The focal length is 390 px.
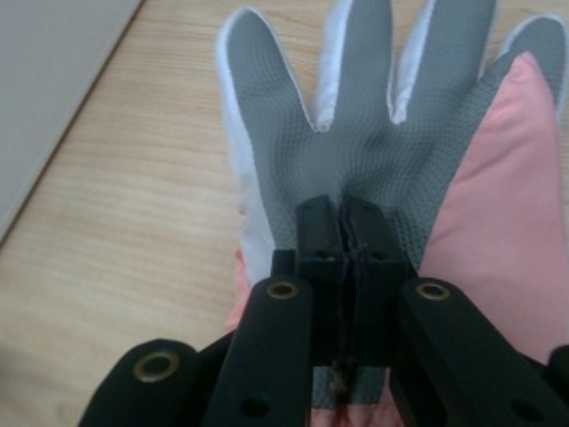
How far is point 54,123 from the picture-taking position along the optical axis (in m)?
0.223

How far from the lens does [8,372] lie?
0.176 meters

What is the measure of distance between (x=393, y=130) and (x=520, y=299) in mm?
83

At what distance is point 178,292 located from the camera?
169 millimetres

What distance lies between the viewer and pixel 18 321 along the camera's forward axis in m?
0.186

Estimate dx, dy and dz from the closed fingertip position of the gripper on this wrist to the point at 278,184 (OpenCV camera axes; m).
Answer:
(-0.014, -0.017, 0.027)

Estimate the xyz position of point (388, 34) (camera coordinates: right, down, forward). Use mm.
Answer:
(49, -84, 179)

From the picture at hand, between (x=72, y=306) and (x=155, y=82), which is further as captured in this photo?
(x=155, y=82)

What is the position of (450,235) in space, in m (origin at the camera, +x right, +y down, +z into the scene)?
(0.049, 0.006, 0.111)

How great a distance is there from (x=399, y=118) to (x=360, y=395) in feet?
0.376

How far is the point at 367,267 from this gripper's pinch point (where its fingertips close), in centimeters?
3.6

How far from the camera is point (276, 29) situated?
0.220 m

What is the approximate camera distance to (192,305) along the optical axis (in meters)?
0.165

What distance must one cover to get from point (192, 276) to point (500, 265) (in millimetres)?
120

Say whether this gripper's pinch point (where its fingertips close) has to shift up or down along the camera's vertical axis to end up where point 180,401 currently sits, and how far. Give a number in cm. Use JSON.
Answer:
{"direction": "down", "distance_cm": 1.8}

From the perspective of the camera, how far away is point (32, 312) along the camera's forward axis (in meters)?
0.186

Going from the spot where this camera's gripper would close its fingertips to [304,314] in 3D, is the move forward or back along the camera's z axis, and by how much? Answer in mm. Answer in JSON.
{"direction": "back", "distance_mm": 47}

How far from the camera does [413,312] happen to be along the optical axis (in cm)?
6.6

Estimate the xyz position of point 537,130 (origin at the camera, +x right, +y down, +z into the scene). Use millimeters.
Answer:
(77, -25, 115)

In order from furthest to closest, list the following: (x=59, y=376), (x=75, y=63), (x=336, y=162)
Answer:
(x=75, y=63)
(x=59, y=376)
(x=336, y=162)

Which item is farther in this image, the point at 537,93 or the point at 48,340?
the point at 48,340

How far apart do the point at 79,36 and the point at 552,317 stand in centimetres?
26.4

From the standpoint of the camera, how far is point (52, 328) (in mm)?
179

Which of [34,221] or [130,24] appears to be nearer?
[34,221]

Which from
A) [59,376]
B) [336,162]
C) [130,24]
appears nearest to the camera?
[336,162]

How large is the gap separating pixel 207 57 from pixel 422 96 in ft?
0.424

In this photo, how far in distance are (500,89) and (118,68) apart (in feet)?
0.717
